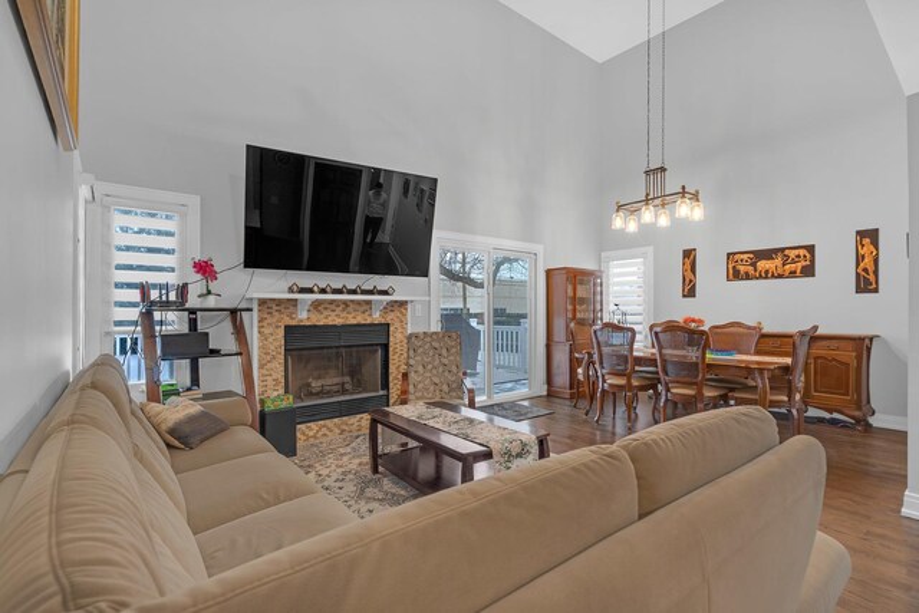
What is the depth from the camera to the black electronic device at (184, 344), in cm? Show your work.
Edge pixels: (159, 347), (209, 344)
True span across the line of sight ~ 33.3 cm
Span in pixels = sqrt((209 - 159)**2 + (347 - 344)**2) = 50 px
Focal length ~ 440 px
Distance from the camera = focal length * true span / span in pixels = 440 * 33.3 / 50 = 293.0 cm
